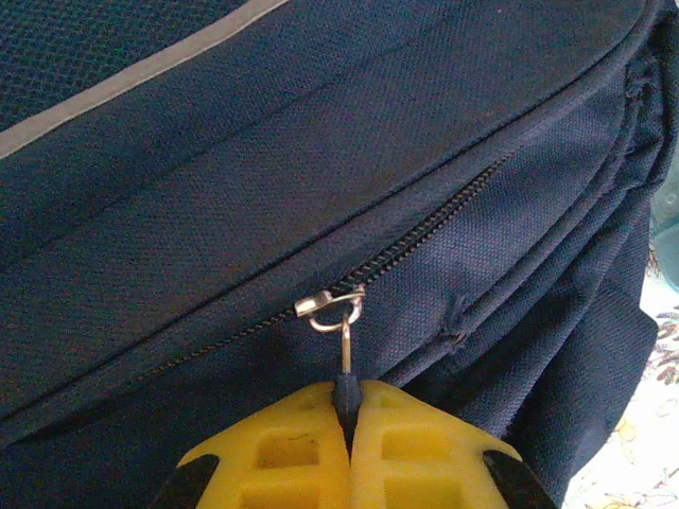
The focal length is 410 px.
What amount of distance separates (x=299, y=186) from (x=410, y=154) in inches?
1.03

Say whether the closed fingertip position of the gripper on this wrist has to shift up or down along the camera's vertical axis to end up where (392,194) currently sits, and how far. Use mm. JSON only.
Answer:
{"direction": "up", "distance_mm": 48}

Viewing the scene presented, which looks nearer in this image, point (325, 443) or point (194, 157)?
point (325, 443)

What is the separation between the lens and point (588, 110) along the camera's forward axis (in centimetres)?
12.3

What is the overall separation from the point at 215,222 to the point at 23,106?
46 millimetres

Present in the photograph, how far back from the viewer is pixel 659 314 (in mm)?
172

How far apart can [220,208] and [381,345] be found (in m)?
0.047

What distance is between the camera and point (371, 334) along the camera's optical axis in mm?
96

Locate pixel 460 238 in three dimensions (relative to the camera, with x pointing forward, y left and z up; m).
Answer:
(0.102, -0.029, 0.004)

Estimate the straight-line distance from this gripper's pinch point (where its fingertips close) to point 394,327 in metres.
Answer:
0.020

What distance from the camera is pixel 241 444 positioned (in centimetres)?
6.7

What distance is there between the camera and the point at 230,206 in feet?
0.285

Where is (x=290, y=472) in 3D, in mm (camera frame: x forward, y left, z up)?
(59, 8, -31)

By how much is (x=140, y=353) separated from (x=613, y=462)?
17.2 cm

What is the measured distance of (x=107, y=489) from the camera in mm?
95

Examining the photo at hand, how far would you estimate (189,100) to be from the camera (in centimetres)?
8.8

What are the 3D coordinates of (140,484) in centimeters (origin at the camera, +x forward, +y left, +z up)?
(9.6, 4.7, -5.4)

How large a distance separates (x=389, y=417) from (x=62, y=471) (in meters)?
0.076

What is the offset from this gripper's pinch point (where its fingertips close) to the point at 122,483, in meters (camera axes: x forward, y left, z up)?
(0.001, 0.053, -0.019)

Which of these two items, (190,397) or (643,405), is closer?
(190,397)

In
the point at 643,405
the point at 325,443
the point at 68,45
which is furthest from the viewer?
the point at 643,405

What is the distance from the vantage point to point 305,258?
0.275 ft

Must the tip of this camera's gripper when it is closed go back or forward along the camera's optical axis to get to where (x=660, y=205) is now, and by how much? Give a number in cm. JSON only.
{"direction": "forward", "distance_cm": 7.8}

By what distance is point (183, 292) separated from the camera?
0.266 ft

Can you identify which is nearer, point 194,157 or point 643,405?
point 194,157

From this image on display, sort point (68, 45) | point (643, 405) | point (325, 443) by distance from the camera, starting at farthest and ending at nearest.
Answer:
point (643, 405), point (68, 45), point (325, 443)

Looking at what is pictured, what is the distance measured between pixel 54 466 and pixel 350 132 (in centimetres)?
10.0
